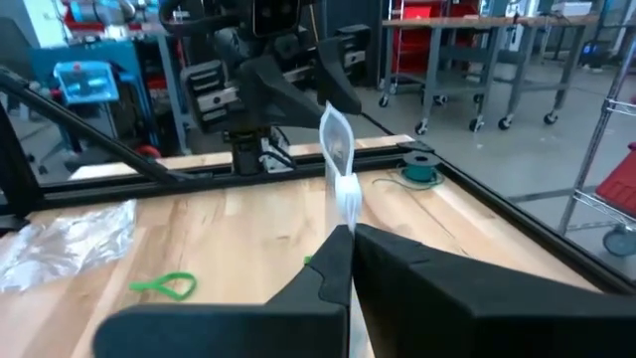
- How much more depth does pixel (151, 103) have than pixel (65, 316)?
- 6.6 ft
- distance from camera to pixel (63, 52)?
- 7.3 ft
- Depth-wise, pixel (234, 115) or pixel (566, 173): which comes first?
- pixel (234, 115)
